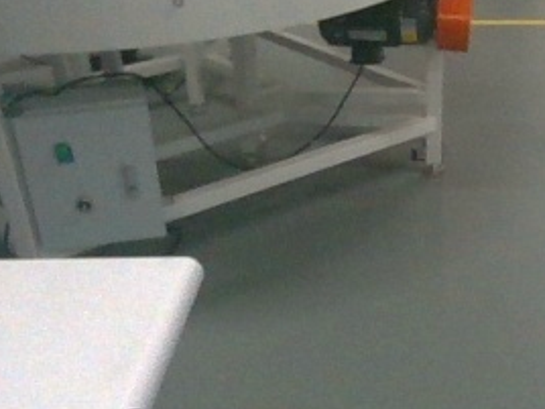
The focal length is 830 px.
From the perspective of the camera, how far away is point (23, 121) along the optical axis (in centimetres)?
169.5

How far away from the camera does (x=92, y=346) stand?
54.8 cm

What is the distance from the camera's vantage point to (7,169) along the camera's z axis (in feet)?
5.668

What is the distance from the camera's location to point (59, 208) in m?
1.791

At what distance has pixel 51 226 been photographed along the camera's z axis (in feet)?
5.936

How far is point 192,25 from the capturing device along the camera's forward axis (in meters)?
1.609

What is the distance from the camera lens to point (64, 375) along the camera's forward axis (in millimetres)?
526

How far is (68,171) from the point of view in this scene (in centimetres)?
175.9

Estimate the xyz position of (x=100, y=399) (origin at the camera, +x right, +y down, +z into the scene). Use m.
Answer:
(-0.098, 0.115, 0.502)

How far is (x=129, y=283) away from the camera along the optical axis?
60.5 centimetres

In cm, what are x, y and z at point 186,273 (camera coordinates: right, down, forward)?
(-6.0, 5.1, 61.7)
